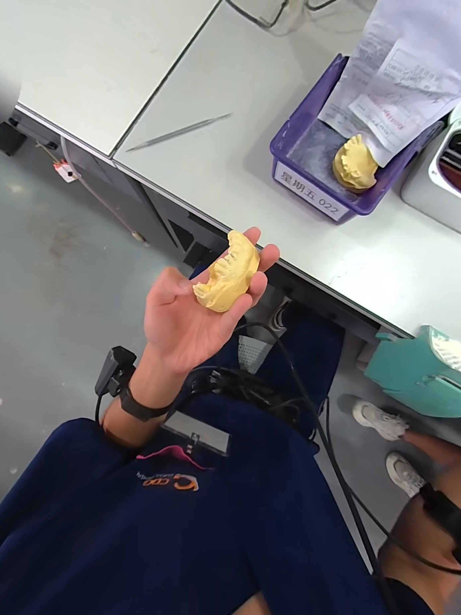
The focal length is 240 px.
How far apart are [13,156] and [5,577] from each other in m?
1.706

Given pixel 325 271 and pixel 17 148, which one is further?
pixel 17 148

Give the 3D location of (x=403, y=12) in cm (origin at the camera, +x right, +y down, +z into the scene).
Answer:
(19.2, -32.7, 26.4)

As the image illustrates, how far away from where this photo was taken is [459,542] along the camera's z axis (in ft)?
1.088

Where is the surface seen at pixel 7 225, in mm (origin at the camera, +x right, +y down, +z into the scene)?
(-1321, -485, 1409)

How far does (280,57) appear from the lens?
1.261 feet

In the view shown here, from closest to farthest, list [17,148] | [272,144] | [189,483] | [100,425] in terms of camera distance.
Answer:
[189,483]
[272,144]
[100,425]
[17,148]

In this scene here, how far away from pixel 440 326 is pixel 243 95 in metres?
0.499

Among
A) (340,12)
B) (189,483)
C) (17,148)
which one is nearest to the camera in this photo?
(189,483)

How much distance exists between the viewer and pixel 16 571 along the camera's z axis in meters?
0.166

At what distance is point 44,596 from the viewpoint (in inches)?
6.19

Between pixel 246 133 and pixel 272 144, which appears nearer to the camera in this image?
pixel 272 144

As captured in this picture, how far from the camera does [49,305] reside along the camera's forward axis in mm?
1298

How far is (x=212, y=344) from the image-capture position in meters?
0.243

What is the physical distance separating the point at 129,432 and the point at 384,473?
1.387 m

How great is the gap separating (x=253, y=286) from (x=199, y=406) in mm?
339

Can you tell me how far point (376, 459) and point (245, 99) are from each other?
1.542 metres

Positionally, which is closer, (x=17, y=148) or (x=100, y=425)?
(x=100, y=425)

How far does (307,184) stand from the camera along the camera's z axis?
324 millimetres

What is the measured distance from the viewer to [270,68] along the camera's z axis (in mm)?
381

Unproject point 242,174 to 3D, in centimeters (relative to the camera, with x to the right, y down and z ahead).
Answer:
(1.8, -20.6, 37.1)

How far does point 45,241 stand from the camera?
122.8cm

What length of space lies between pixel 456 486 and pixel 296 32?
0.749m
